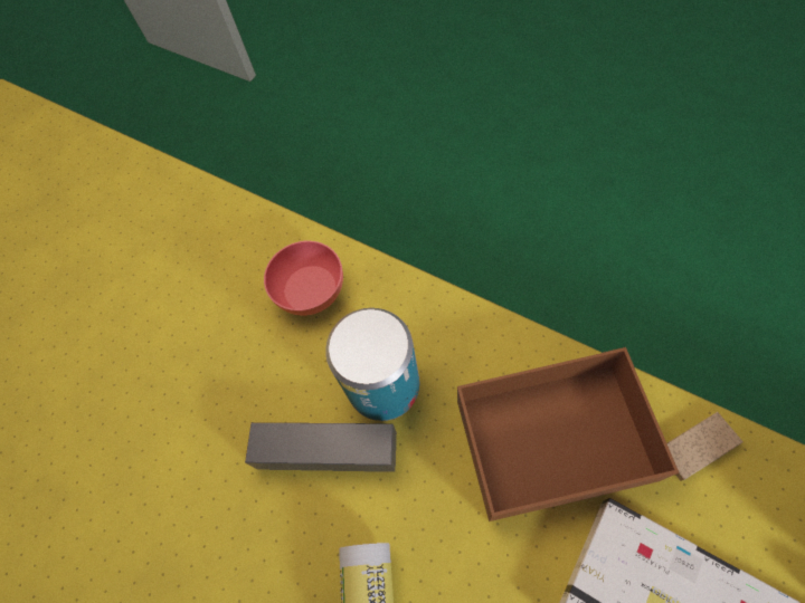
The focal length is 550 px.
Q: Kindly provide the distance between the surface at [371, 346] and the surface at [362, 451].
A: ~10 cm
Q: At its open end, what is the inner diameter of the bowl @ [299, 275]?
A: ~8 cm
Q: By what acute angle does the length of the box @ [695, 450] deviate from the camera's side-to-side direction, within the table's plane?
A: ~29 deg
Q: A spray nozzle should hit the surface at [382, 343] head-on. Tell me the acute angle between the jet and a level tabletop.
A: ~90 deg
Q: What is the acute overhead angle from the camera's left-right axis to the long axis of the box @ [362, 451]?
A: ~2 deg
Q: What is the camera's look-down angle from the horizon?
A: ~63 deg
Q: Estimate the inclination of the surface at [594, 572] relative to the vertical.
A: ~90 deg
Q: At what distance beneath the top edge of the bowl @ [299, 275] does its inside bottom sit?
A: ~3 cm
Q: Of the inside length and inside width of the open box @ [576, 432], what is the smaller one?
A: ~11 cm
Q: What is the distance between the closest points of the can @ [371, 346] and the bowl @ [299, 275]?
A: ~6 cm
